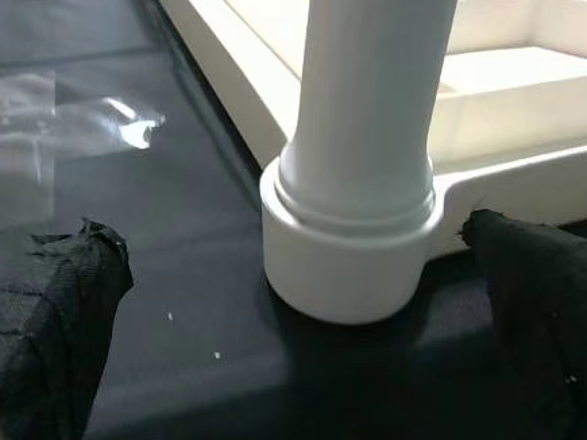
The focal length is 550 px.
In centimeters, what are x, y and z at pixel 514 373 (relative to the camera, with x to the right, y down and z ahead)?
(3.5, 2.4, 8.9)

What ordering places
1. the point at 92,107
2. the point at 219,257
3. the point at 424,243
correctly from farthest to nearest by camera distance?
the point at 92,107 → the point at 219,257 → the point at 424,243

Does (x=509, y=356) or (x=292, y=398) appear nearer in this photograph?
(x=509, y=356)

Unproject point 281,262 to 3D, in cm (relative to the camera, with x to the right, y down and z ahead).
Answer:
(-0.4, 1.4, 17.5)

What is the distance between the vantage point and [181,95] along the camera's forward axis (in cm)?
30.6

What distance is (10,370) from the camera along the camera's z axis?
0.06m

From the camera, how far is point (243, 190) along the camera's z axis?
0.24m

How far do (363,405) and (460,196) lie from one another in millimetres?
69

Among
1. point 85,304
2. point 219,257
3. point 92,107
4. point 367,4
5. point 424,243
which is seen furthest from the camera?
point 92,107

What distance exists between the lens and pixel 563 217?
0.20 m

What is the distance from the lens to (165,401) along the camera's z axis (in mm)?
156

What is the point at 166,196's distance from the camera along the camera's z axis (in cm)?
23.1

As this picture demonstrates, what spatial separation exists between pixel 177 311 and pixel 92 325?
0.329ft

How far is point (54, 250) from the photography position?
83 mm

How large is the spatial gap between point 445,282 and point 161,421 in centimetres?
10.6

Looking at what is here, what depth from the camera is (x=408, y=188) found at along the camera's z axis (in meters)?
0.15

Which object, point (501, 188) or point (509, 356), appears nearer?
point (509, 356)

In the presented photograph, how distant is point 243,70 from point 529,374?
0.648 feet

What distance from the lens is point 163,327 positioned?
0.575 ft

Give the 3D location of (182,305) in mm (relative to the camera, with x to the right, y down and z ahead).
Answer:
(-37, 29, 183)

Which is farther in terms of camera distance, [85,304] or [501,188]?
[501,188]

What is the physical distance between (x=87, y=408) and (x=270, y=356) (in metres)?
0.09
